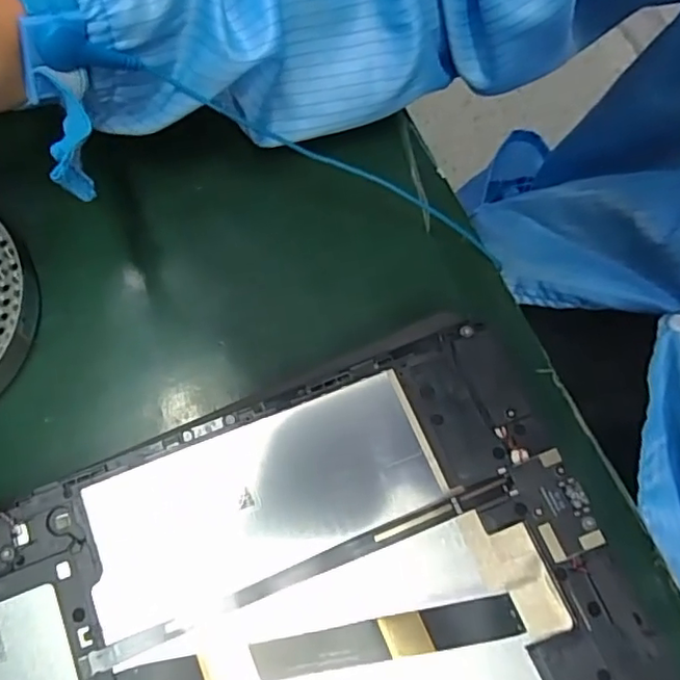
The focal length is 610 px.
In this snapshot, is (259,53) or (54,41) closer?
(54,41)

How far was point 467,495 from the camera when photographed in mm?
237

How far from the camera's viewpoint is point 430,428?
0.804 ft

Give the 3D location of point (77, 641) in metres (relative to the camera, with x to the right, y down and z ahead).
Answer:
(-0.094, 0.108, 0.208)

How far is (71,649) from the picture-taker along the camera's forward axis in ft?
0.676

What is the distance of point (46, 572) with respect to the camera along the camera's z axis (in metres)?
0.212

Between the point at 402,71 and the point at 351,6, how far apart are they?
0.114 feet

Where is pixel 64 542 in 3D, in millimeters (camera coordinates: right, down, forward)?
(-102, 75, 214)

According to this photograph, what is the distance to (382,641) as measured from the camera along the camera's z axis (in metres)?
0.222

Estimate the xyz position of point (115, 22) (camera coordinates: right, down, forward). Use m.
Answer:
(-0.083, -0.117, 0.212)

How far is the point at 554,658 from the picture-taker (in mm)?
228

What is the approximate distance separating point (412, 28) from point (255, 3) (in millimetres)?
71

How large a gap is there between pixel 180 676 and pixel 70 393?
0.407 ft

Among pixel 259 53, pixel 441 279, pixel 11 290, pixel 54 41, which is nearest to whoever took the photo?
pixel 54 41

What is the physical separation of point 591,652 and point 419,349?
121 millimetres

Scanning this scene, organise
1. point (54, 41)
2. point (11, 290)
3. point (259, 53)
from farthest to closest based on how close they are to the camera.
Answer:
point (11, 290)
point (259, 53)
point (54, 41)

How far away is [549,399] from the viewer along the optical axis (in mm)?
286

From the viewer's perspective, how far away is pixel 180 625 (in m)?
0.216

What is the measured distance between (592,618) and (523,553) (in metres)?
0.030

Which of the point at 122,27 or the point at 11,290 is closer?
the point at 122,27

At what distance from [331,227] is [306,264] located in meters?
0.023

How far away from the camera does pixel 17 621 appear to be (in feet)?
0.679

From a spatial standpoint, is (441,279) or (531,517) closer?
(531,517)
